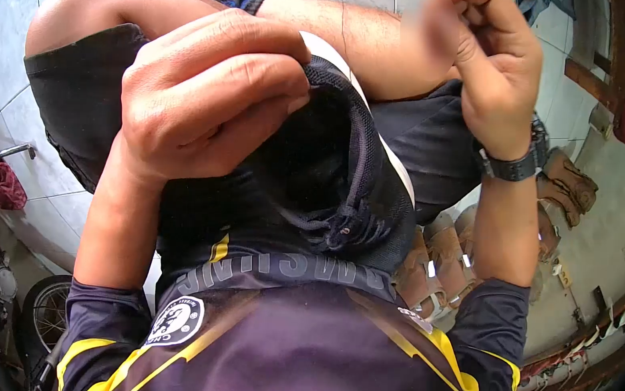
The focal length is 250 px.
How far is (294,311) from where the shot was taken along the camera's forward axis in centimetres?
16.1

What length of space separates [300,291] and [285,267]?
0.052 m

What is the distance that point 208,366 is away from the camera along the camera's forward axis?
11.8 centimetres

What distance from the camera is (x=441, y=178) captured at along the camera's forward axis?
0.883 ft

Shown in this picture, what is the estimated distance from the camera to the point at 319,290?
181 millimetres

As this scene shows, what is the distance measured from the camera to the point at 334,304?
6.73 inches

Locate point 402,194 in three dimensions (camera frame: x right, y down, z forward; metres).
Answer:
(0.089, 0.000, 0.234)

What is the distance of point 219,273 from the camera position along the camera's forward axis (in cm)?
21.4

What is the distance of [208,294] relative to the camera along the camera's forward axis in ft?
0.589

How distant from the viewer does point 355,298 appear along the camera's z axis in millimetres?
183

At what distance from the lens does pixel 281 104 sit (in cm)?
12.3

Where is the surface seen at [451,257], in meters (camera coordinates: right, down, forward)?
(0.378, 0.174, 0.582)

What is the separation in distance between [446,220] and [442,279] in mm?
166

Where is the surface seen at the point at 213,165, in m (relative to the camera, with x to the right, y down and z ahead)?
(-0.054, -0.016, 0.127)
